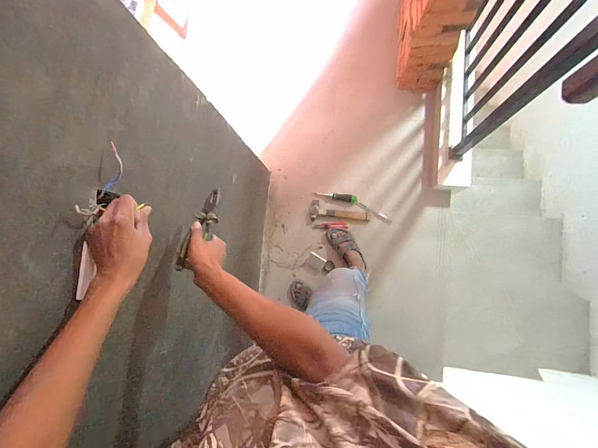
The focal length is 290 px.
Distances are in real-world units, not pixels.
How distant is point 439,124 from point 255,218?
38.49 inches

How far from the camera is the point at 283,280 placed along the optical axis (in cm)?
147.9

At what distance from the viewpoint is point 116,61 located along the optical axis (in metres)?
0.441

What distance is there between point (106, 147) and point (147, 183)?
0.387 feet

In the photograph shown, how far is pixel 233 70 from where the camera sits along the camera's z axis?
1.711m

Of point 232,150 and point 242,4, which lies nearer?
point 232,150

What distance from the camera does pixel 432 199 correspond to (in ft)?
4.574

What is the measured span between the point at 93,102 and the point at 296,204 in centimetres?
112.3

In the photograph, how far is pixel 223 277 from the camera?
19.39 inches

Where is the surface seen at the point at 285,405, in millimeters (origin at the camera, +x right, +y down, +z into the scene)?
(-15, 206, 324)

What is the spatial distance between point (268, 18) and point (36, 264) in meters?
1.836

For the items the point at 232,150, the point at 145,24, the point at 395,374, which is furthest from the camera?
the point at 145,24

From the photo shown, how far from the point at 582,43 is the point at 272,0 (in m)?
1.600

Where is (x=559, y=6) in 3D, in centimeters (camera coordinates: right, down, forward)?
(64.1, -53.5, 70.2)

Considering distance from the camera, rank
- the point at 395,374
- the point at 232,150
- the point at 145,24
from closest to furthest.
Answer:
the point at 395,374 < the point at 232,150 < the point at 145,24

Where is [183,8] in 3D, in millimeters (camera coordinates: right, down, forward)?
(-681, -1272, 1682)

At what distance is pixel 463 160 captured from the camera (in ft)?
4.290

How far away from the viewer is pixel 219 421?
1.108 feet

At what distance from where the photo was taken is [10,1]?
0.304 meters

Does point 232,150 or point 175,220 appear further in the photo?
point 232,150

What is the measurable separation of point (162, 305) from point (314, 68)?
157.8 centimetres

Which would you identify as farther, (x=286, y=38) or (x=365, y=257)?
(x=286, y=38)

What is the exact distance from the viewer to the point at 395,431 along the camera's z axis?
228mm
